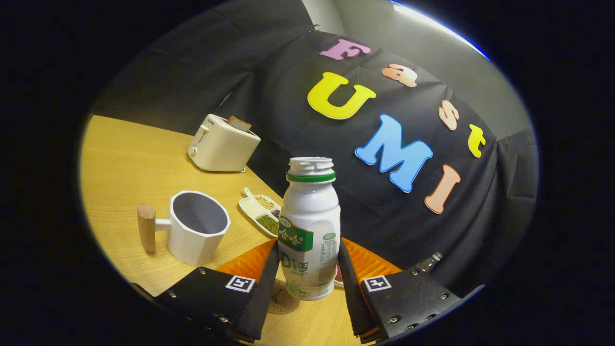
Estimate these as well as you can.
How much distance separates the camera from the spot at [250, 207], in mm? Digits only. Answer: 397
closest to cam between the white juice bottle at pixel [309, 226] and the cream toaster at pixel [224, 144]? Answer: white juice bottle
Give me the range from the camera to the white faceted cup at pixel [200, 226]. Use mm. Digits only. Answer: 176
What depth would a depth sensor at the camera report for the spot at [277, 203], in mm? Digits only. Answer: 553
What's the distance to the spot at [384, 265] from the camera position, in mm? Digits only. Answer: 86
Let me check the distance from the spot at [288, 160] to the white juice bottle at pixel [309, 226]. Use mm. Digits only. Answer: 707
